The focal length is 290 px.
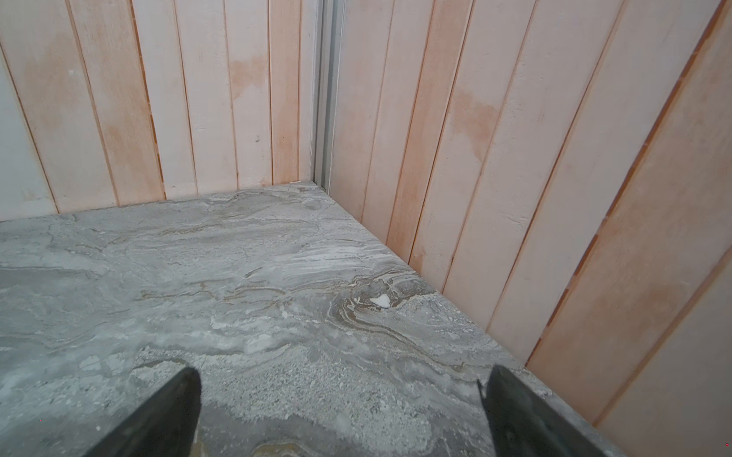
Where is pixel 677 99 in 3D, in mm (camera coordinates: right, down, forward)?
(208, -82, 211)

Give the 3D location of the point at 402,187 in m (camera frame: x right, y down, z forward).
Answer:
(0.051, -0.057, 0.435)

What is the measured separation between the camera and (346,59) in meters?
0.471

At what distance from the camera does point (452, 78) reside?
1.104 ft

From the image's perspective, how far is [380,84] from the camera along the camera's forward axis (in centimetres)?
42.7

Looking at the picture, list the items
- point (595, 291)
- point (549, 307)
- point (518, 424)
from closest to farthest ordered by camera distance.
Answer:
point (518, 424) < point (595, 291) < point (549, 307)

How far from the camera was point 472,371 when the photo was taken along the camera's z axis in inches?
10.60

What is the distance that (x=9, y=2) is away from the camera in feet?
0.943

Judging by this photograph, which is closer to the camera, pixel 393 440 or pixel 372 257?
pixel 393 440

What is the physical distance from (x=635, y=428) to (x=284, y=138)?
0.552m

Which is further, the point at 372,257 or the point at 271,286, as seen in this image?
the point at 372,257

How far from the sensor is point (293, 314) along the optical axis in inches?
11.32

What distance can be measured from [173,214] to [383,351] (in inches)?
13.42

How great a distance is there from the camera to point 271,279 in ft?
1.058

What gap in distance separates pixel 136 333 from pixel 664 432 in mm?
436

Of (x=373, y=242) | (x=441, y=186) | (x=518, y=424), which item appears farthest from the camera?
(x=373, y=242)

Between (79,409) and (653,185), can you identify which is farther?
(653,185)

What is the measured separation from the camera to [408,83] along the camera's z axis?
0.386 m

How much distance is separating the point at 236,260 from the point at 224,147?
0.230 metres

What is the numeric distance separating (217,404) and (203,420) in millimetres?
12

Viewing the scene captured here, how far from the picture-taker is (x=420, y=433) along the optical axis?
0.220 m

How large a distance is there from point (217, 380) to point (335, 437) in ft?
0.320

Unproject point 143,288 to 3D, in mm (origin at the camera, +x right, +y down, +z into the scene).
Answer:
(-227, 57, 284)
